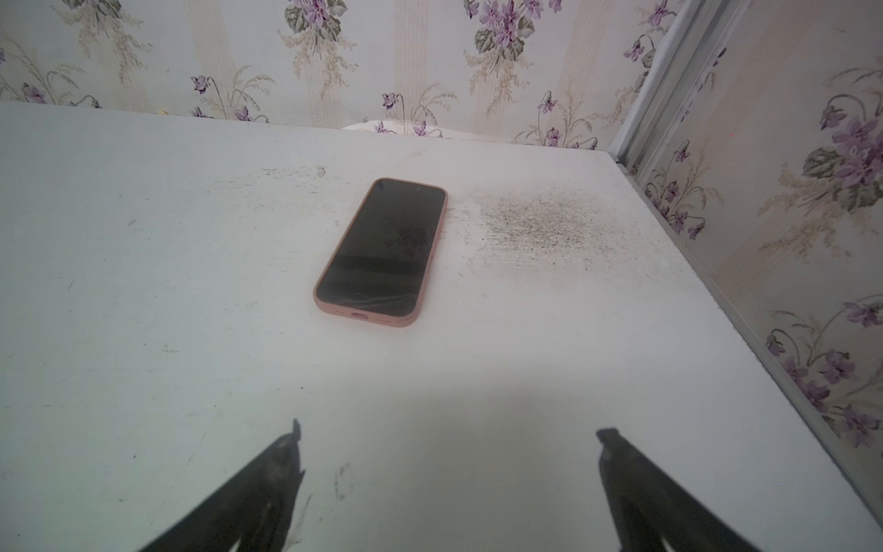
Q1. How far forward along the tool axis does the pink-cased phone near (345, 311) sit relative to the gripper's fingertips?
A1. 117 mm.

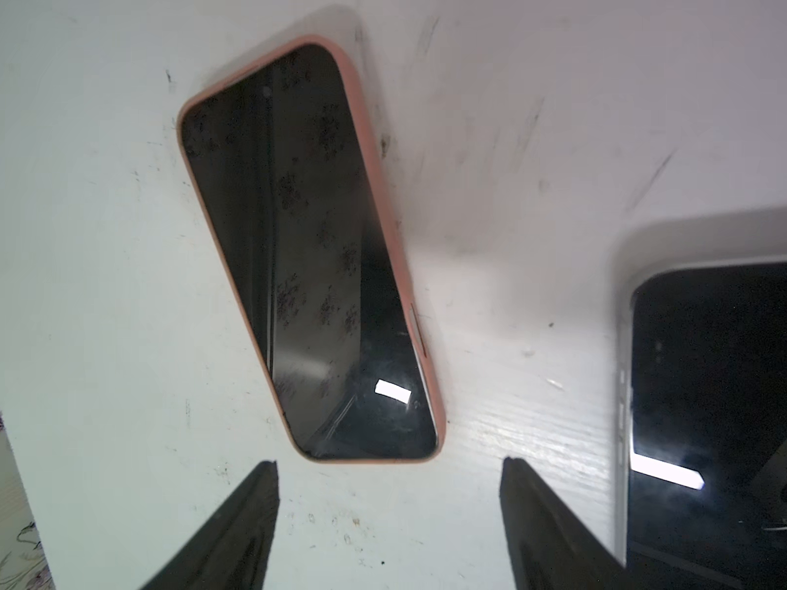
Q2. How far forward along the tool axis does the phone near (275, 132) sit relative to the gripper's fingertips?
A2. 63 mm.

